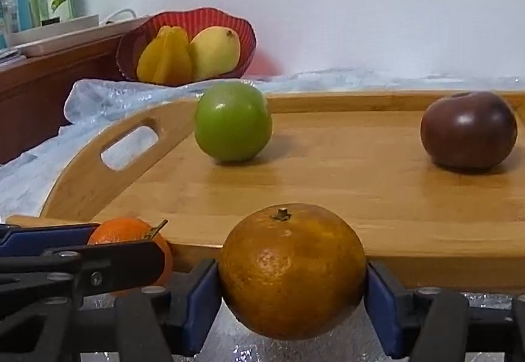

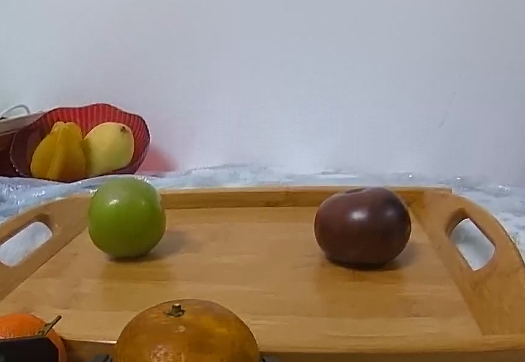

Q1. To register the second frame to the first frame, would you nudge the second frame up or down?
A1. up

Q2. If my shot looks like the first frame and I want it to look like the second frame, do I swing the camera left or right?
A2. right

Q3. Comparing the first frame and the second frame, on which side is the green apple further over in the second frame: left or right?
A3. left

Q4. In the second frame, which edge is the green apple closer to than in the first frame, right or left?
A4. left

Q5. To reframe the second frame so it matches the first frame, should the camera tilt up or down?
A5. down

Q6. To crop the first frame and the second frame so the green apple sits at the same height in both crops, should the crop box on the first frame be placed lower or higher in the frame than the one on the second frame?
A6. higher

